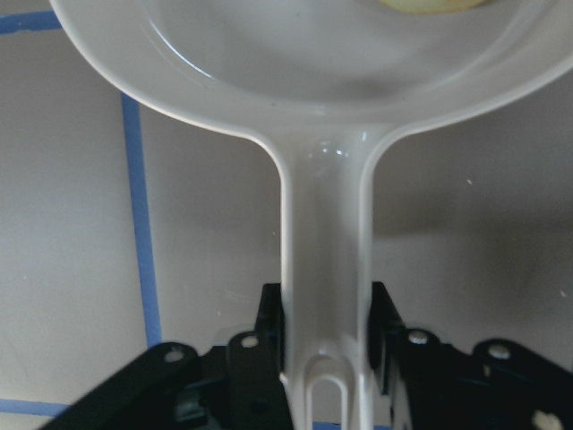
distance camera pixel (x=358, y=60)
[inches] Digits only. 7
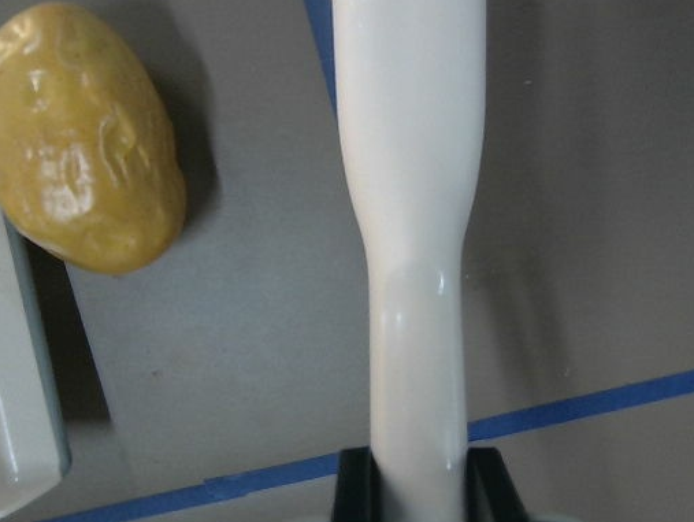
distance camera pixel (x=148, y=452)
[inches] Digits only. 11
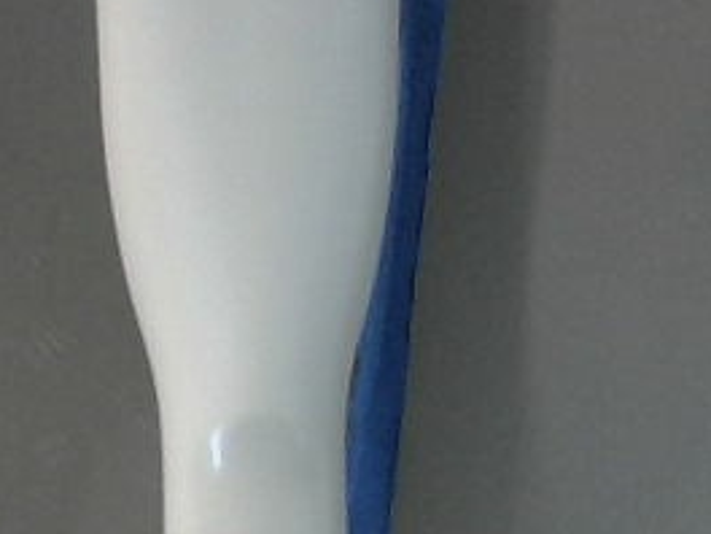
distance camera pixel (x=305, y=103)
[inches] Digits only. 6
